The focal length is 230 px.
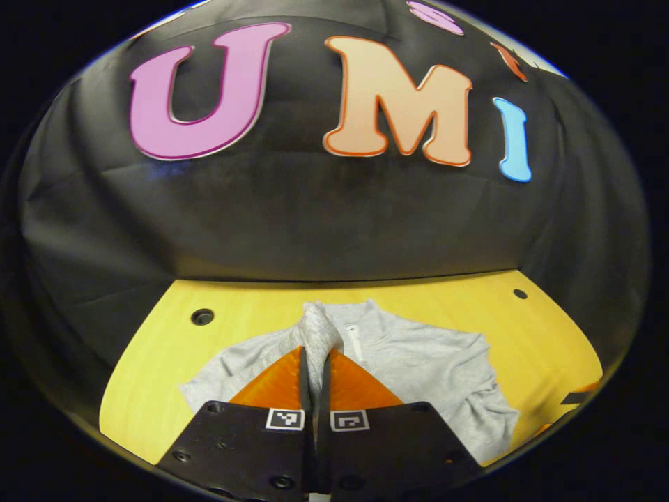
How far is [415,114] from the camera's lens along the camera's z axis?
32.1 cm

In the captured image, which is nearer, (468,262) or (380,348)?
(380,348)

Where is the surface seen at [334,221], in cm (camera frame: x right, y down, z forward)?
(0.1, -6.5, 42.4)

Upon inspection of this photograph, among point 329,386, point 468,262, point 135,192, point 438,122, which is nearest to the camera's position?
point 329,386

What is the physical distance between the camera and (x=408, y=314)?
1.432 feet

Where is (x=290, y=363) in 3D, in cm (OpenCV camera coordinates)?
(-2.4, 7.2, 10.9)

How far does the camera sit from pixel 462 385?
0.809 feet

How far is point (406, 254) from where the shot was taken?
1.627 feet

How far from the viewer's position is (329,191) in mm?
385

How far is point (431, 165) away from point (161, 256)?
60.7cm

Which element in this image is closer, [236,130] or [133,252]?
[236,130]

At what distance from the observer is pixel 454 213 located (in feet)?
1.436

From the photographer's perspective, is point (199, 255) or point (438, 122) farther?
point (199, 255)

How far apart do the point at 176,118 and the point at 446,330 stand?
63.9 centimetres

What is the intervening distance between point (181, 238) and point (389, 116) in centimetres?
47.0

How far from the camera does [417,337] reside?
353 mm

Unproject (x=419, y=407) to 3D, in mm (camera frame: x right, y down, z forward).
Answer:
(36, 70, 63)

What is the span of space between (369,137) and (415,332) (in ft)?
1.301

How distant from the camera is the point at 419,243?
0.479m

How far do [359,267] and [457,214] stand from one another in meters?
0.265

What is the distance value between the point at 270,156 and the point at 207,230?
0.196 metres

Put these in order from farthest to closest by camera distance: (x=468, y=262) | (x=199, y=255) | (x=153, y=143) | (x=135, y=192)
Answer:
(x=468, y=262), (x=199, y=255), (x=135, y=192), (x=153, y=143)

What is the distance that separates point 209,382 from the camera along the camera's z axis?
231 millimetres
